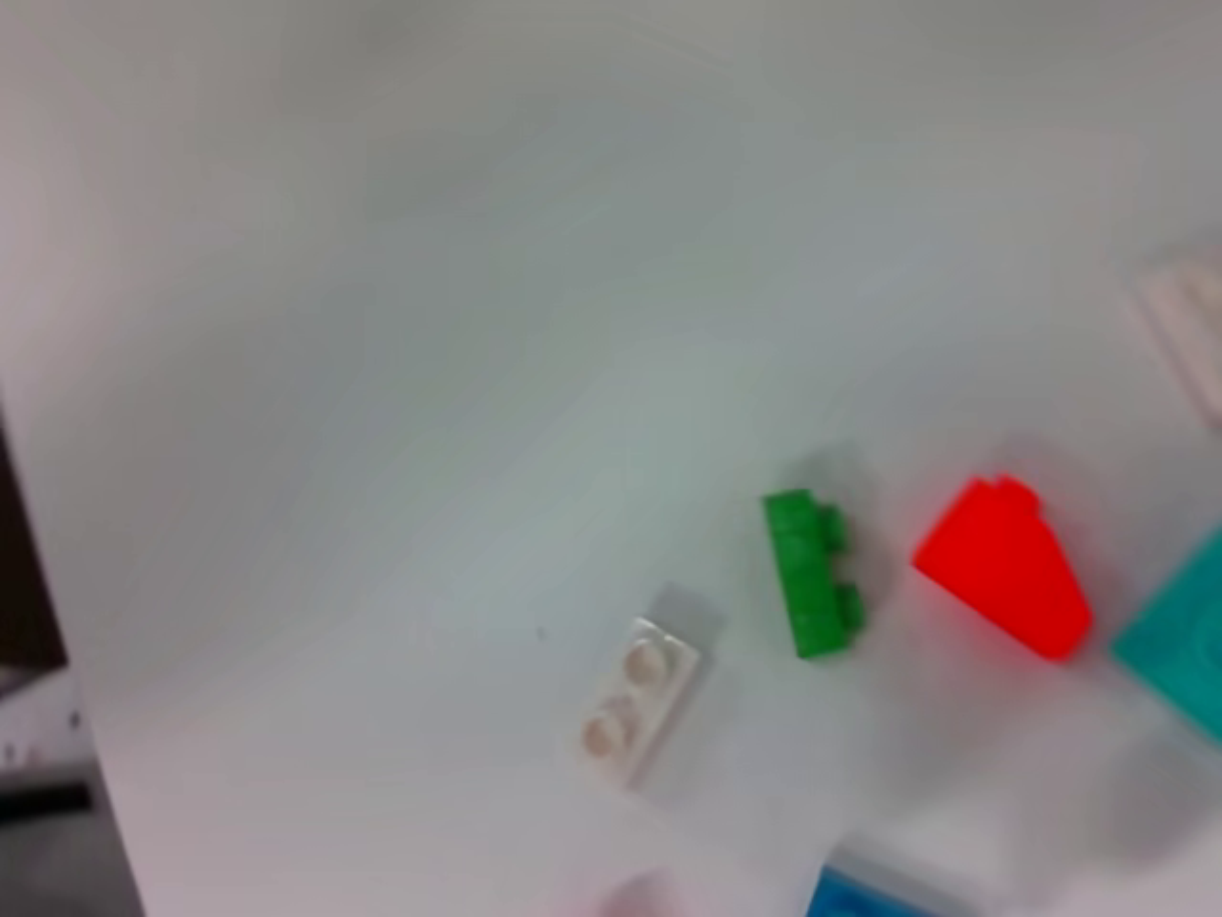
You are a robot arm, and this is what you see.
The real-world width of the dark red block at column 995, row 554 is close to 0.02m.
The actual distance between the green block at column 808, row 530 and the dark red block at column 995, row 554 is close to 0.03m.
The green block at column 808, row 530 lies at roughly 0.22m from the camera.
